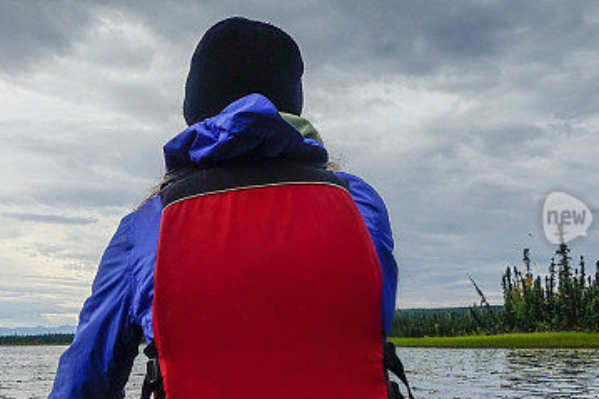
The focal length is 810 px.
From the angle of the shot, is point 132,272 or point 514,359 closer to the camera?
point 132,272

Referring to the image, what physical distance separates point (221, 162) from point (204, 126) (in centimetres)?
13

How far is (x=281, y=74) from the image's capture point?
3.02 m

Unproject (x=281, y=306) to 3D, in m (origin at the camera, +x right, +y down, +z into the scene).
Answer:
(-0.06, 0.32, 2.40)

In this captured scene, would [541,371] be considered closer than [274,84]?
No

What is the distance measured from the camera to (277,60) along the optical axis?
9.87 ft

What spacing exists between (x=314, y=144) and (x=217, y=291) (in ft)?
1.98

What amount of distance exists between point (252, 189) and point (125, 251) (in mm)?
532

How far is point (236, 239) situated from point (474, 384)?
2886cm

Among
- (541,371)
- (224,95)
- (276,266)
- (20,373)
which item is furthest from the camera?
(20,373)

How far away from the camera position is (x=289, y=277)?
94.7 inches

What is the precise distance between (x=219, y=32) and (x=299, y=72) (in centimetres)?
36

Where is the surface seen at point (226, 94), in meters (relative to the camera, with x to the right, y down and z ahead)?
(-0.28, -0.39, 2.97)

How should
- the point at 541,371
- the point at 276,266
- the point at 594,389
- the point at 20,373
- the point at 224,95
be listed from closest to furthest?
the point at 276,266 < the point at 224,95 < the point at 594,389 < the point at 541,371 < the point at 20,373

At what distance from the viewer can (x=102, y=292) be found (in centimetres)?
274

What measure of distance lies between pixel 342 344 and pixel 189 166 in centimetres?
78

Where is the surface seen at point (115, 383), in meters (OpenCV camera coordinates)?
(-0.67, 0.67, 2.88)

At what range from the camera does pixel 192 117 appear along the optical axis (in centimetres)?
309

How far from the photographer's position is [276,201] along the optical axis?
2.50m

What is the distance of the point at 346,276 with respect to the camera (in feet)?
8.08

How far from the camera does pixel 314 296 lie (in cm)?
242

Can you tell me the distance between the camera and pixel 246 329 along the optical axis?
2.40m
